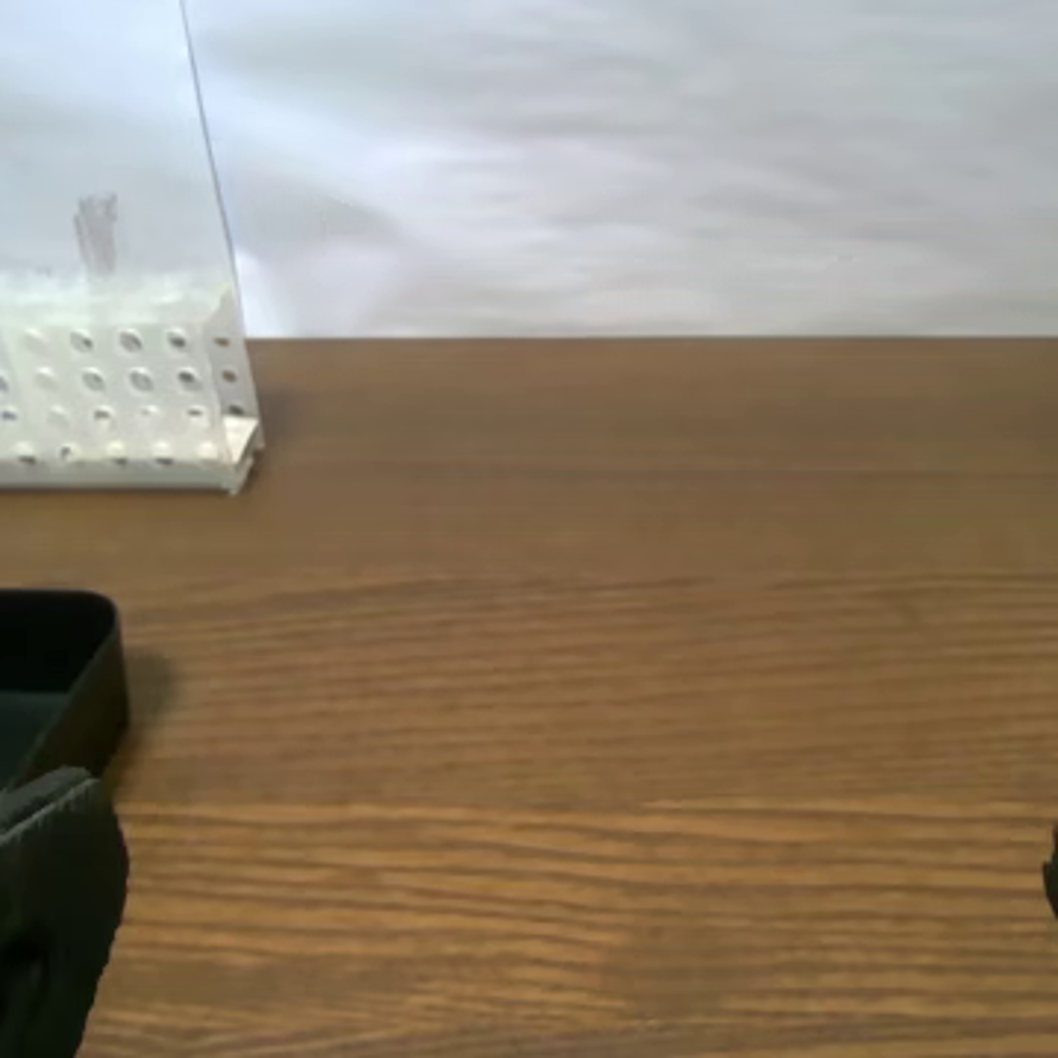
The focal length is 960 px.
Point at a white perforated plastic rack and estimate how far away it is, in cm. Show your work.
Pixel: (16, 380)
Opposite edges: (30, 277), (30, 486)
Apparent span = 486 - 277 = 209 px
Real span: about 9.8 cm
Distance = focal length * real span / apparent span = 960 * 9.8 / 209 = 45.0 cm
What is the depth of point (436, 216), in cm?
57.7
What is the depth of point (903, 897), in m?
0.283
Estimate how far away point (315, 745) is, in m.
0.332
